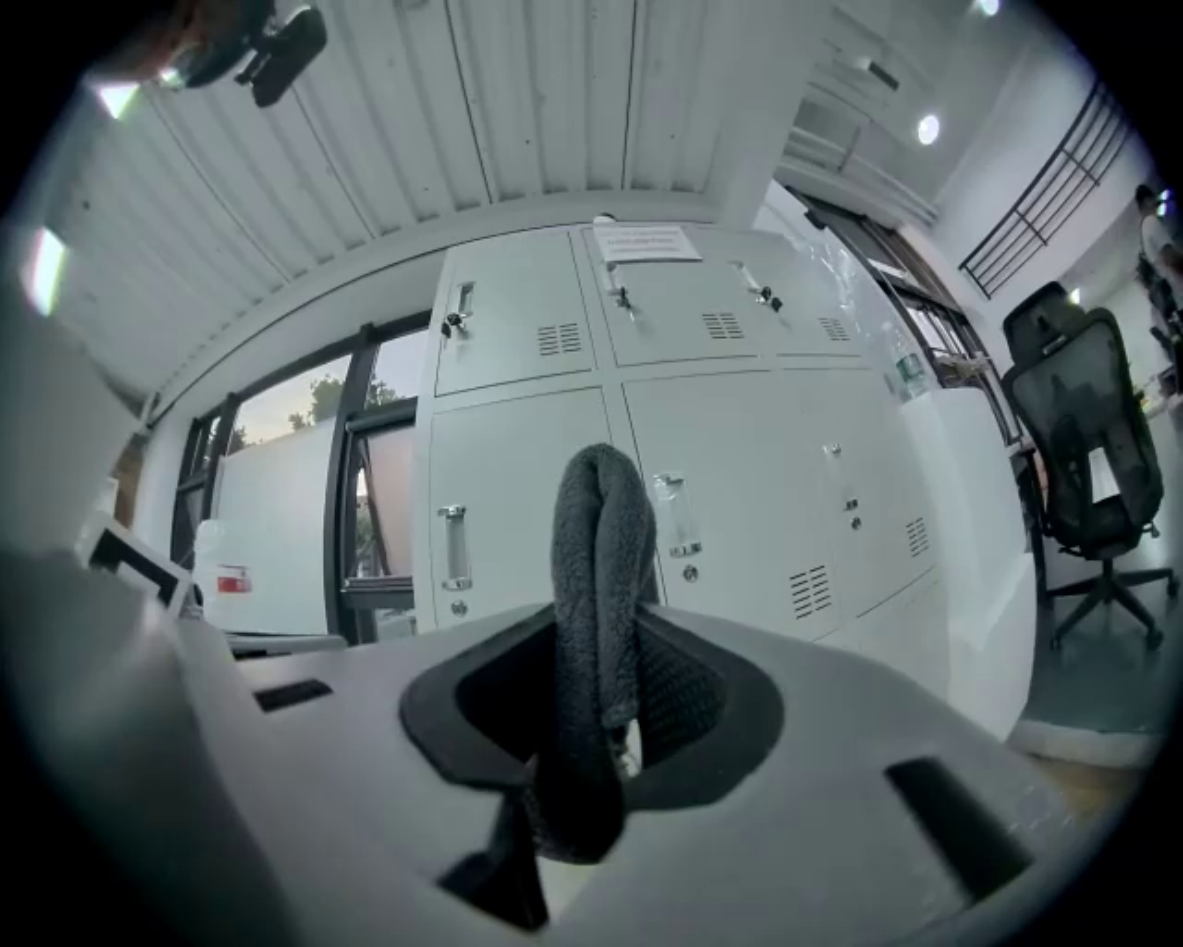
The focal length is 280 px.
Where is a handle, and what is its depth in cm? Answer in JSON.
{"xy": [671, 491], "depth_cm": 35.9}
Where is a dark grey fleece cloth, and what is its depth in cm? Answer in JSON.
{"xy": [605, 531], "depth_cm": 10.5}
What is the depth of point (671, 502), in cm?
35.4
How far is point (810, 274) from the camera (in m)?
0.521
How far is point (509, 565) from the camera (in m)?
0.330
